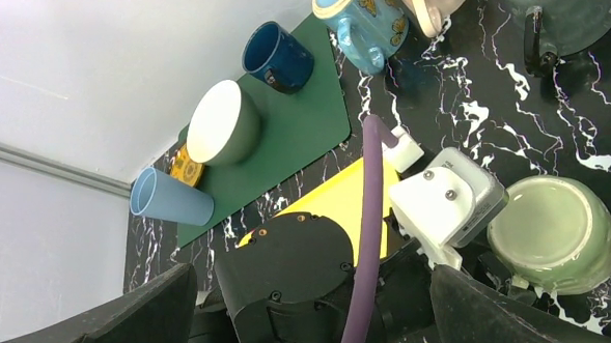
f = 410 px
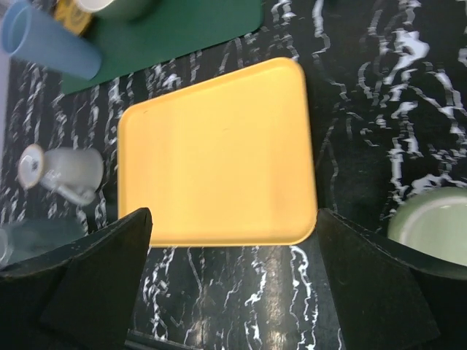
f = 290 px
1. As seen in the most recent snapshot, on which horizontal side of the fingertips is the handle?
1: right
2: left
2
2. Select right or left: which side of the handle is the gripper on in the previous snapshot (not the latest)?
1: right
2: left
2
